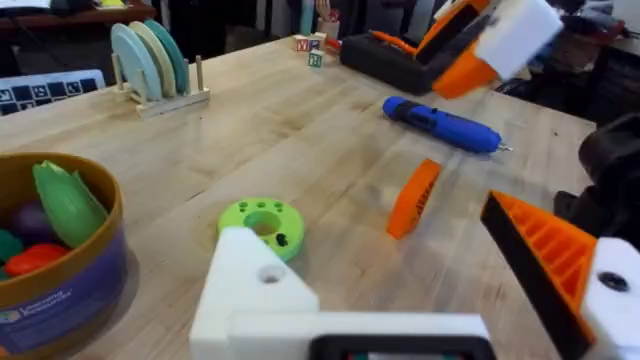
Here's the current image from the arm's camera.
Say which is more distant from the camera: the bucket or the blue screwdriver.

the blue screwdriver

Roughly how far is the blue screwdriver located at (439, 126) from the bucket located at (69, 290) in the actual scene in inches? No need to be exact.

22 inches

How long does the blue screwdriver measure from end to end in inches? No need to be exact.

8 inches

What is the distance between the camera and the bare white holder in inches? No need to be exact.

4 inches

